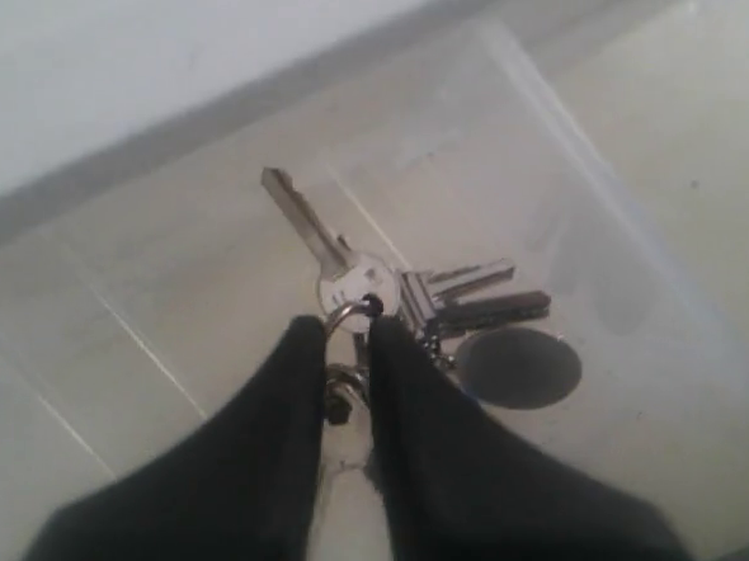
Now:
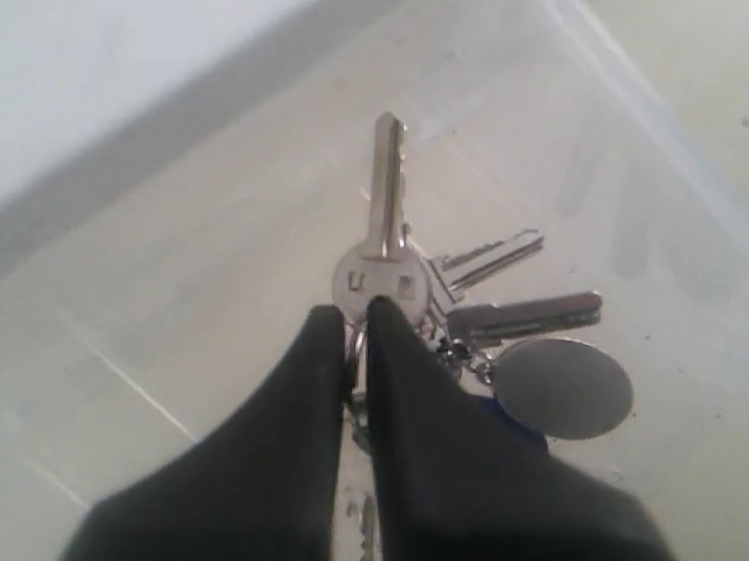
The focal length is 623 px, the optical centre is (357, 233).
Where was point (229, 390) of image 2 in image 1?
[216, 359]
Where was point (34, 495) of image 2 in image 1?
[24, 440]
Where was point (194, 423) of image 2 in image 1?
[181, 387]
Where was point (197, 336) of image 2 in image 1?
[191, 307]
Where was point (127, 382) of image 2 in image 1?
[122, 343]
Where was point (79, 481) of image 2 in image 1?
[67, 431]
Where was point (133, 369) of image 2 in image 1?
[129, 332]
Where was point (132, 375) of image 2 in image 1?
[127, 337]
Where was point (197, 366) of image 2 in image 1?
[189, 334]
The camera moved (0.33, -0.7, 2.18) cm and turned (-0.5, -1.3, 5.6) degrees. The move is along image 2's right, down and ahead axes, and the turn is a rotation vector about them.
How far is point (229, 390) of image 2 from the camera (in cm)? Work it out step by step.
Same point in image 1: (216, 359)
Lens distortion: small
With the camera's turn undone = (216, 359) rotated by (0.5, 1.3, -5.6) degrees = (244, 365)
Shift in y = 365 − 390 = -25 px
Pixels from centre = 365 − 233 = 132 px
Depth = (focal length × move down − pixels from centre × move ahead) ÷ shift = (623 × (-0.7) − 132 × 2.18) ÷ (-25) = (-436.1 − 287.76) ÷ (-25) = -723.86 ÷ (-25) = 29.0 cm
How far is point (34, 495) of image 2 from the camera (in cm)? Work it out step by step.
Same point in image 1: (24, 440)
Lens distortion: small
With the camera's turn undone = (24, 440) rotated by (0.5, 1.3, -5.6) degrees = (64, 462)
Shift in y = 462 − 495 = -33 px
Pixels from centre = 462 − 233 = 229 px
Depth = (focal length × move down − pixels from centre × move ahead) ÷ shift = (623 × (-0.7) − 229 × 2.18) ÷ (-33) = (-436.1 − 499.22) ÷ (-33) = -935.32 ÷ (-33) = 28.3 cm
